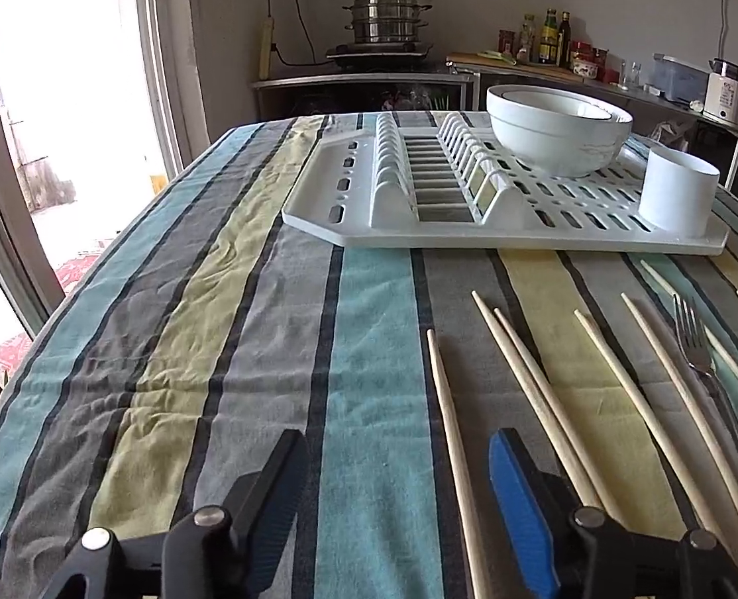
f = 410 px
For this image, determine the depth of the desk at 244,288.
24.6 cm
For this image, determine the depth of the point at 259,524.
7.3 cm
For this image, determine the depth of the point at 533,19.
124.4 cm
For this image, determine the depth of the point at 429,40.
141.6 cm
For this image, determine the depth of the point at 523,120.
32.7 cm
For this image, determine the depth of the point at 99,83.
111.4 cm
